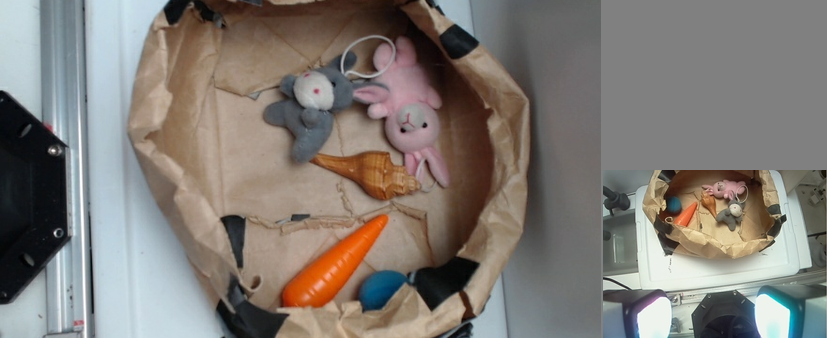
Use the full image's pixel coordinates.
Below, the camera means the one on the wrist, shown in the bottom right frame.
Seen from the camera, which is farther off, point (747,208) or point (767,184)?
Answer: point (747,208)
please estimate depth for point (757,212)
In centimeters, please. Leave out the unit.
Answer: 28.6
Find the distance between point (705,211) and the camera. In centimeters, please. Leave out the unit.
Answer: 29.3
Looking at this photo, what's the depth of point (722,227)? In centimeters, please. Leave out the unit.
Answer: 29.1
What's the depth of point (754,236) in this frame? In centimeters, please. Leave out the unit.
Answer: 28.5
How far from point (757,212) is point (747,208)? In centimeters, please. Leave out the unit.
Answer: 2.6
